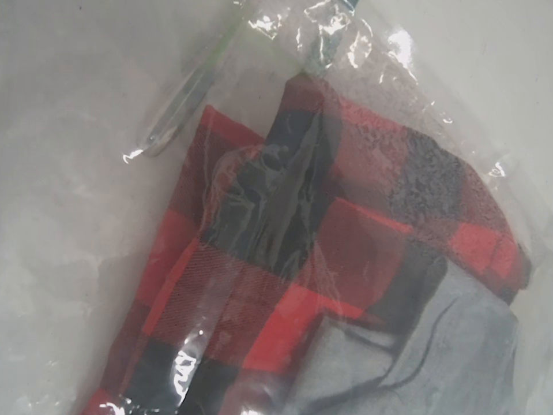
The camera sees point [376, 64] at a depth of 27.5 centimeters.
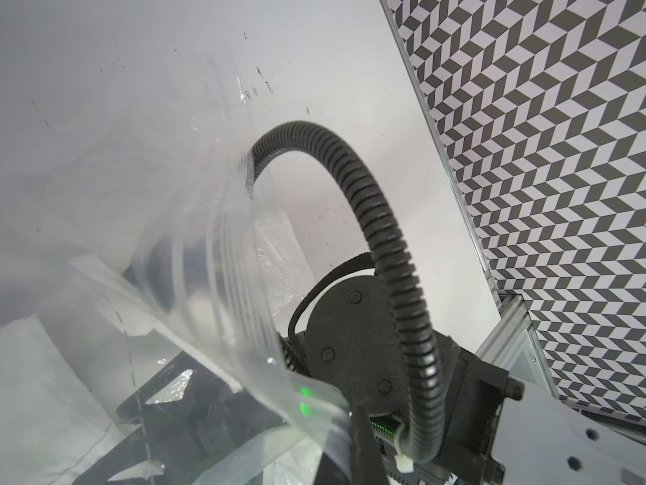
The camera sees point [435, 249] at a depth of 50.2 centimeters.
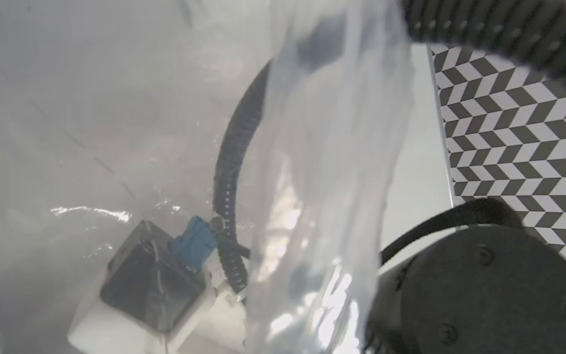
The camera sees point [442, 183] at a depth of 59.5 centimeters.
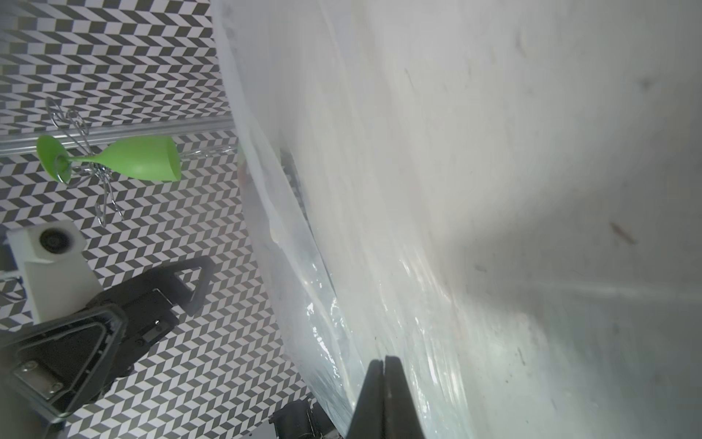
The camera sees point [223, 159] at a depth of 73.3 centimeters.
